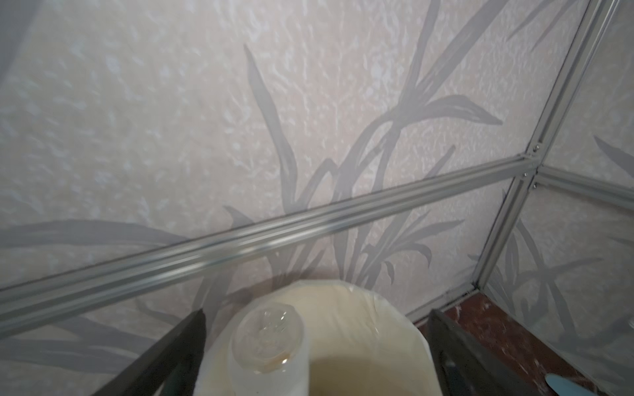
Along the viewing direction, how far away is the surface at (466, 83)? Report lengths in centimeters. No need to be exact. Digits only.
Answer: 38
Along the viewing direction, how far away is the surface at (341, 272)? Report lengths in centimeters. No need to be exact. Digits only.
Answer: 44
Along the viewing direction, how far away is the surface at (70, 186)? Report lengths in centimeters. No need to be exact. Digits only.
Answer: 21
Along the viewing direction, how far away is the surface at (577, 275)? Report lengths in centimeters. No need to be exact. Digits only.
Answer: 52
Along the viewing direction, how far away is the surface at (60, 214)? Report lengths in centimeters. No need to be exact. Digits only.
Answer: 22
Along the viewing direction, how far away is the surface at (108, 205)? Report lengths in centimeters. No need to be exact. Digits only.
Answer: 23
